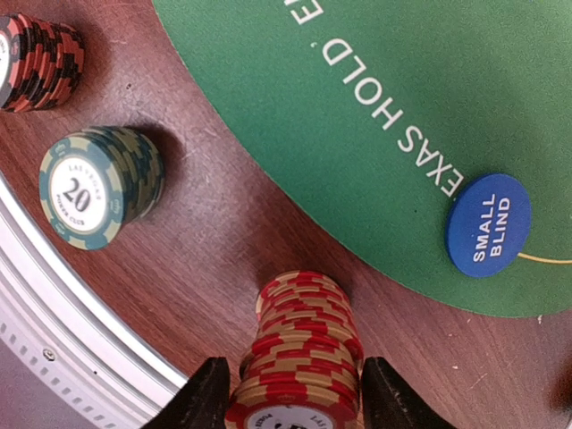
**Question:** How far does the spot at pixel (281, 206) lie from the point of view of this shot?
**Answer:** The estimated depth of the spot at pixel (281, 206) from the camera is 11.7 cm.

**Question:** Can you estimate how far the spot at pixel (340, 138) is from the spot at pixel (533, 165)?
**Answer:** distance from the spot at pixel (533, 165) to the spot at pixel (340, 138) is roughly 9.4 cm

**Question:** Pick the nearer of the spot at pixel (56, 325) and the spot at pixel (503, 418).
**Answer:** Weighing the spot at pixel (56, 325) against the spot at pixel (503, 418) for camera distance, the nearer is the spot at pixel (56, 325).

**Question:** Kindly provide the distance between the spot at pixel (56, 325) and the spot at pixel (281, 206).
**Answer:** As the crow flies, the spot at pixel (56, 325) to the spot at pixel (281, 206) is 15.9 cm.

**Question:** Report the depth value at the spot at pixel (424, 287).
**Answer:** From where the picture was taken, the spot at pixel (424, 287) is about 12.6 cm away.

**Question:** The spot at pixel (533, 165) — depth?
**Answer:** The distance from the camera to the spot at pixel (533, 165) comes out to 10.8 cm.

